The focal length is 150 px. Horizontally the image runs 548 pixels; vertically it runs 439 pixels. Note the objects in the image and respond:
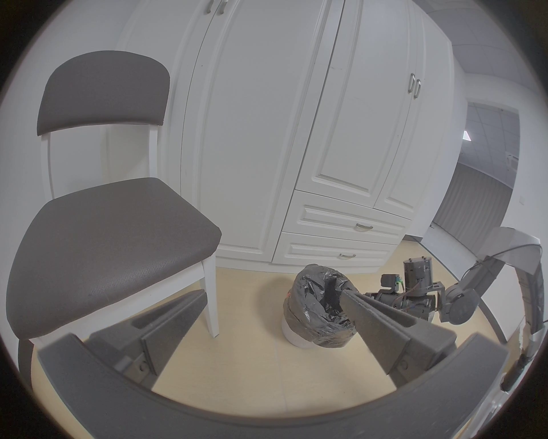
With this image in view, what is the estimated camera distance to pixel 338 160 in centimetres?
48.2

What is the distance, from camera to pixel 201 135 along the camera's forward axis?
15.44 inches

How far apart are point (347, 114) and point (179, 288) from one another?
0.645 metres

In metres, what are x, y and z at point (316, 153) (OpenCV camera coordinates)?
(0.144, -0.224, 0.462)

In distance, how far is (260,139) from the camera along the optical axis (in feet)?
1.385

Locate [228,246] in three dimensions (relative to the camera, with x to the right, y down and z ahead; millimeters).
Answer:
(-195, 116, 614)

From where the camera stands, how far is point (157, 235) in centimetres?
17.4

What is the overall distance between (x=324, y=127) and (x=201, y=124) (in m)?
0.389

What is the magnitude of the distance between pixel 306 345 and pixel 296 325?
0.605 feet

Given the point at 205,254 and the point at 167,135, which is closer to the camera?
the point at 205,254

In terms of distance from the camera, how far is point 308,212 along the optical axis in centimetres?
57.2

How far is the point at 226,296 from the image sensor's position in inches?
21.80

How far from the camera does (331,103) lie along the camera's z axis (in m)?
0.381

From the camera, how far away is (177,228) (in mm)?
200

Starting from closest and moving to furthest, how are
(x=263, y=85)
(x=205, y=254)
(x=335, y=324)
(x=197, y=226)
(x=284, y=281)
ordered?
(x=205, y=254), (x=197, y=226), (x=335, y=324), (x=263, y=85), (x=284, y=281)

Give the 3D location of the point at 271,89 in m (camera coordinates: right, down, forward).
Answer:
(-0.009, -0.382, 0.348)

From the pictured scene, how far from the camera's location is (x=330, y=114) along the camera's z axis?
399 mm

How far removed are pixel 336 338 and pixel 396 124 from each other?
77.2 centimetres

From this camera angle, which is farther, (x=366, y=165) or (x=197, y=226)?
(x=366, y=165)

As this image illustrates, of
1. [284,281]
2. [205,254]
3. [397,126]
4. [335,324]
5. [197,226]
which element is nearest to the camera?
[205,254]

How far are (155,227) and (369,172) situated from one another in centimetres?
68.0

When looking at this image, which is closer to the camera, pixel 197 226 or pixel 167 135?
pixel 197 226

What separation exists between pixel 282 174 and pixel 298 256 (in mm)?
392
